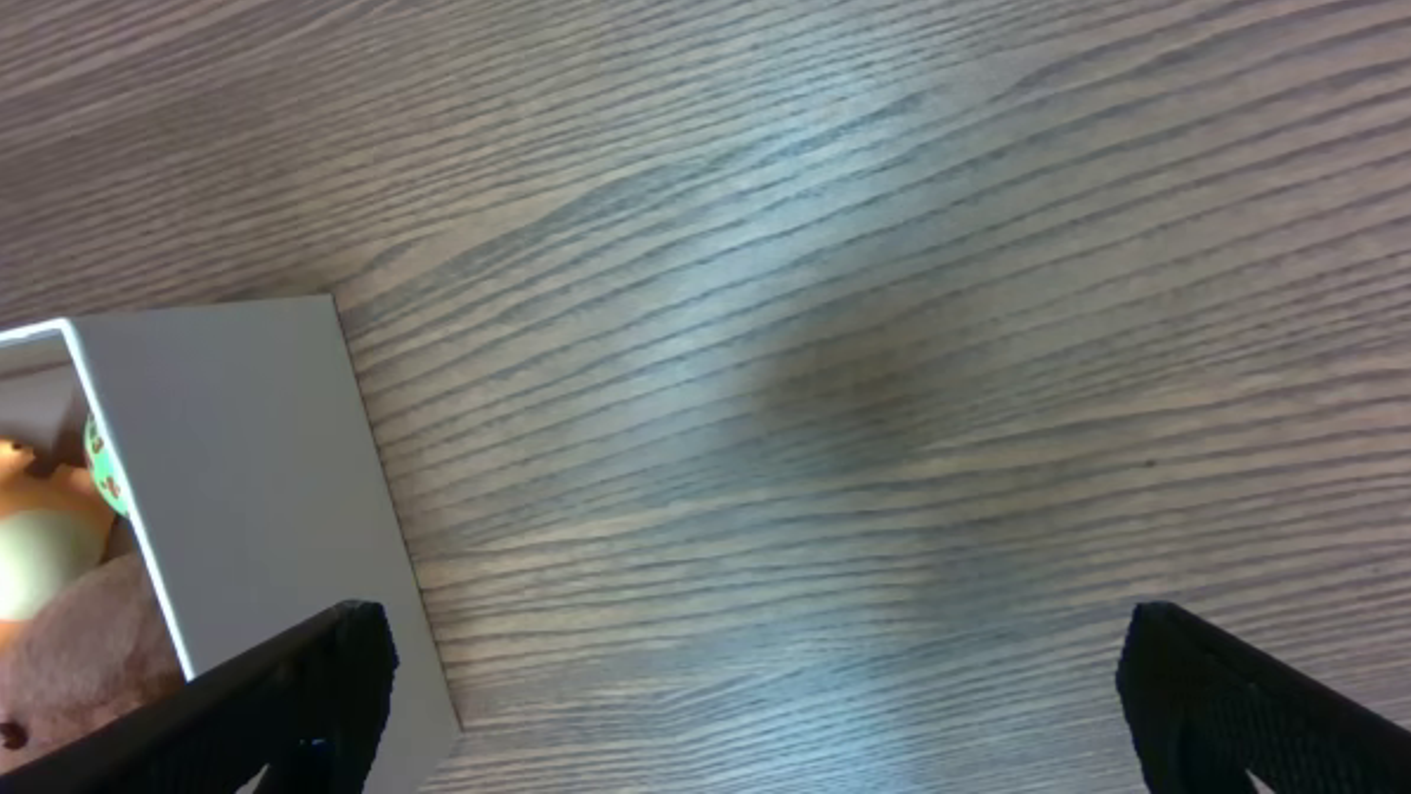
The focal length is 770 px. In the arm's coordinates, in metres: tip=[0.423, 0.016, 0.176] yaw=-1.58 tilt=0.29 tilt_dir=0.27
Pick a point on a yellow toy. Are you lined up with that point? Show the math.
Yellow toy: pixel (55, 518)
Where the gripper would land: (788, 388)
Gap right in the image ≈ -0.255 m
Gap up in the image ≈ -0.046 m
Image right, in the arm's axes = (cos(yaw), sin(yaw)) = (cos(-1.58), sin(-1.58)) = (-0.009, -1.000)
Image up, in the arm's axes = (-sin(yaw), cos(yaw)) = (1.000, -0.009)
Move = gap right × image right + gap up × image up = -0.255 × (-0.009, -1.000) + (-0.046) × (1.000, -0.009) = (-0.044, 0.255) m
Target = tip + move = (0.423, 0.016) + (-0.044, 0.255) = (0.379, 0.271) m
Distance to move = √((-0.044)² + 0.255²) = 0.259 m
Lined up (within 0.02 m)? 0.259 ≥ 0.02, so no
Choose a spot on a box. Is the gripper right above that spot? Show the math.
Box: pixel (218, 384)
Where the gripper would land: (788, 388)
Gap right in the image ≈ -0.168 m
Gap up in the image ≈ 0.007 m
Image right, in the arm's axes = (cos(yaw), sin(yaw)) = (cos(-1.58), sin(-1.58)) = (-0.009, -1.000)
Image up, in the arm's axes = (-sin(yaw), cos(yaw)) = (1.000, -0.009)
Move = gap right × image right + gap up × image up = -0.168 × (-0.009, -1.000) + 0.007 × (1.000, -0.009) = (0.009, 0.168) m
Target = tip + move = (0.423, 0.016) + (0.009, 0.168) = (0.432, 0.184) m
Distance to move = √(0.009² + 0.168²) = 0.168 m
Lined up (within 0.02 m)? 0.168 ≥ 0.02, so no
